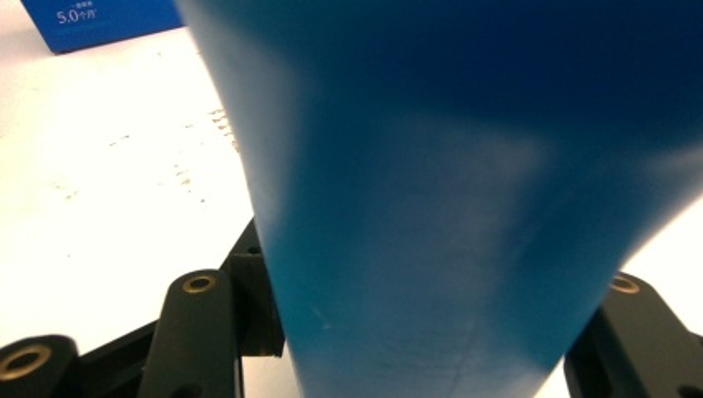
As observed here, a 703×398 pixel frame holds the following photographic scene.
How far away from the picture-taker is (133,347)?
0.227ft

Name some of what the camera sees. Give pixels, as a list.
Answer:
- bottle (465, 206)

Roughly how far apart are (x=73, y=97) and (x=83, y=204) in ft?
0.480

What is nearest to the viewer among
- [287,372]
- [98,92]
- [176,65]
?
[287,372]

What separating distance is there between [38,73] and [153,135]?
0.171m

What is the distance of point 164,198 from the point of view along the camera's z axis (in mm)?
222

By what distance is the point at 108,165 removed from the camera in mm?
243

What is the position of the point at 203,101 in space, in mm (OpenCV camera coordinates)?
(-123, -80, 300)

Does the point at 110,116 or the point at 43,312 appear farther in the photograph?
the point at 110,116

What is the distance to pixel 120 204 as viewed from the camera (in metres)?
0.217

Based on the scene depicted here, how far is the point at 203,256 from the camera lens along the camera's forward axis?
19.1 centimetres

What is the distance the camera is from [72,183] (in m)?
0.231

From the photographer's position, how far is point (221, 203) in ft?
0.719

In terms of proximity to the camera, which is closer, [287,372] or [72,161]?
[287,372]

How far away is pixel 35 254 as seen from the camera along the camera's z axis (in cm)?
19.2

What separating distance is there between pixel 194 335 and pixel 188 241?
0.152 meters

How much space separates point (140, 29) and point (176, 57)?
0.073 meters

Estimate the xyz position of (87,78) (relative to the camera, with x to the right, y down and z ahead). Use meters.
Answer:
(-0.241, -0.109, 0.326)
